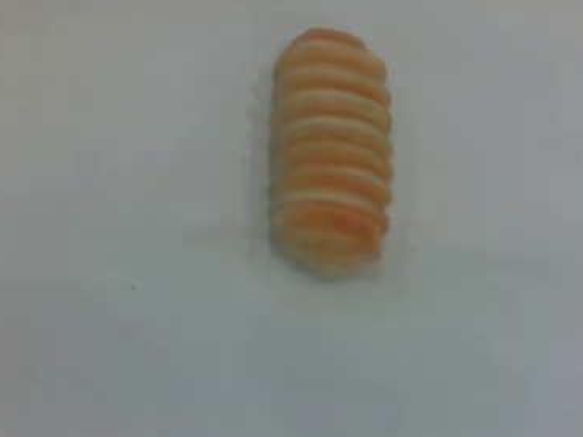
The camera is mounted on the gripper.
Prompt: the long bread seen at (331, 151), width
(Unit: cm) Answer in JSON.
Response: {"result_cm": 6.4}

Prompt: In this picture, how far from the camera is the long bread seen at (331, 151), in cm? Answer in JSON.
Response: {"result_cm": 47.9}

